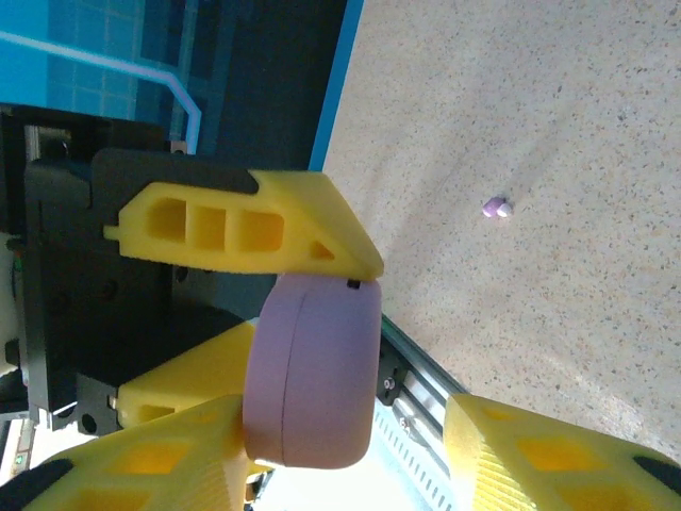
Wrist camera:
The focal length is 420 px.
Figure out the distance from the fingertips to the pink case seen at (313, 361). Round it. 0.02 m, roughly.
